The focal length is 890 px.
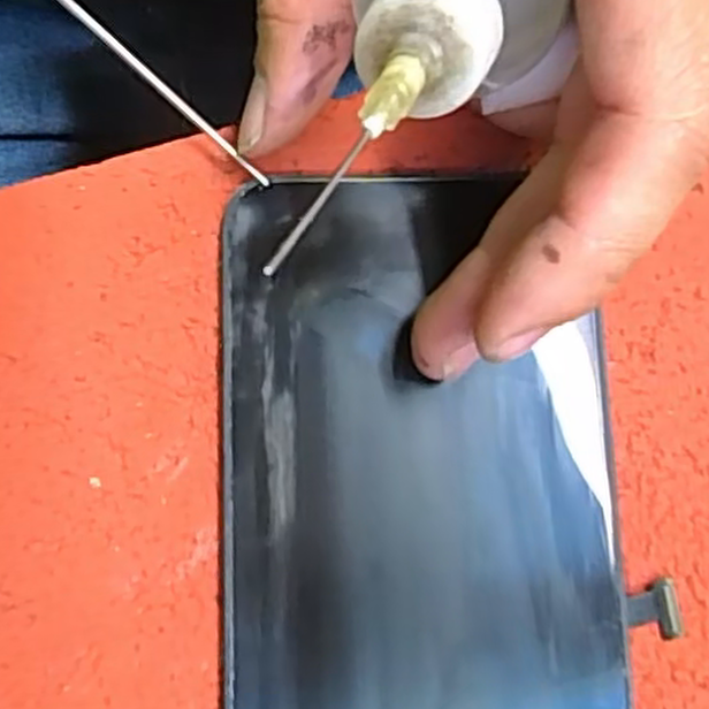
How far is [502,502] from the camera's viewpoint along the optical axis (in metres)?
0.178

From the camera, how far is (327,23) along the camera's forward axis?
161 millimetres

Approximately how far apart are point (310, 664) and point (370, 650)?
0.012m

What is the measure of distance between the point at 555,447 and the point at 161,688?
0.089 m

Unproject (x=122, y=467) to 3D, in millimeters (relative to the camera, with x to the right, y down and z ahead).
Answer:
(-46, 22, 172)

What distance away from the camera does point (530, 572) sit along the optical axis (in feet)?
0.578

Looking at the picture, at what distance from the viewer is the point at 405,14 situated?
122mm

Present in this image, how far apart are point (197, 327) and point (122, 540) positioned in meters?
0.045

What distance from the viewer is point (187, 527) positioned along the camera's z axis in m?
0.172

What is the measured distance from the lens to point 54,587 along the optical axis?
0.549 ft

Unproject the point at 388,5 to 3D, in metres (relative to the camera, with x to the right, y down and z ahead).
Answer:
(0.004, -0.049, 0.122)

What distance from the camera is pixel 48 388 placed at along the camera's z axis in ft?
0.563

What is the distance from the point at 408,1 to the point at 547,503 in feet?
0.328

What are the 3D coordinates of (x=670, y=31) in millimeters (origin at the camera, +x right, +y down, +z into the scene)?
(43, -45, 127)

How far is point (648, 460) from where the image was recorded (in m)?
0.188

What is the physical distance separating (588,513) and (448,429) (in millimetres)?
31

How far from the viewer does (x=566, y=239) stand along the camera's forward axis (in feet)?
0.446
